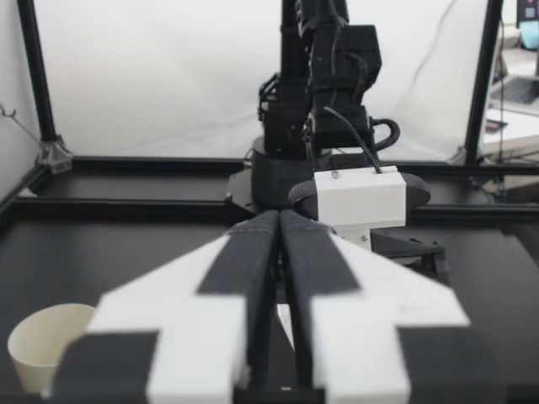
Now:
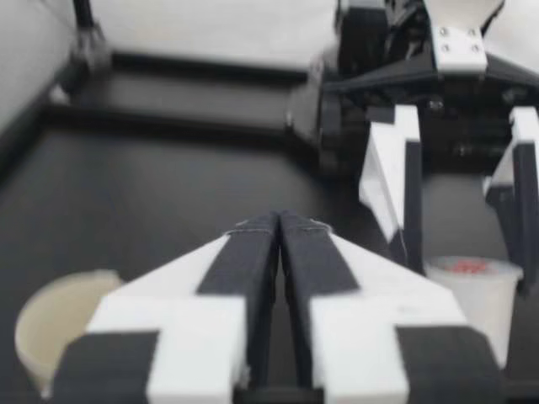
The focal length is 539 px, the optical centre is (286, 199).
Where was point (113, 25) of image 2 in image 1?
[72, 137]
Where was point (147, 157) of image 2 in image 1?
[107, 236]
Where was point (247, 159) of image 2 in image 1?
[192, 231]
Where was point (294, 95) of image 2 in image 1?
[229, 180]
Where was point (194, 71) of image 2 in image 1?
[144, 168]
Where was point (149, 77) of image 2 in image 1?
[105, 176]
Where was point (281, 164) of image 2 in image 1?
[222, 233]
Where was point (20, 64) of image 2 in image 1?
out of view
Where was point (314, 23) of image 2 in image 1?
[243, 125]
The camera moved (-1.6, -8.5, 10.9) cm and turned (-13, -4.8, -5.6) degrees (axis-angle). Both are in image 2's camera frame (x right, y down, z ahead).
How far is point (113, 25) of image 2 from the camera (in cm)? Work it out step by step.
Same point in image 1: (72, 137)
Lens distortion: small
Corrected for the turn = (72, 137) rotated by (13, 4.8, 5.6) degrees = (125, -8)
Shift in y = -8 - 25 = -33 px
Pixels from centre = -8 - 199 = -207 px
Depth = (focal length × move down - pixels from centre × move ahead) / shift = (539 × (-8.5) - (-207) × 10.9) / (-33) = (-4581.5 - (-2256.3)) / (-33) = -2325.2 / (-33) = 70.5 cm
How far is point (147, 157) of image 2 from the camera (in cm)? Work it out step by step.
Same point in image 1: (107, 236)
Lens distortion: small
Corrected for the turn = (107, 236) rotated by (13, 4.8, 5.6) degrees = (157, 98)
Shift in y = 98 - 157 = -59 px
Pixels from centre = 98 - 199 = -101 px
Depth = (focal length × move down - pixels from centre × move ahead) / shift = (539 × (-8.5) - (-101) × 10.9) / (-59) = (-4581.5 - (-1100.9)) / (-59) = -3480.6 / (-59) = 59.0 cm
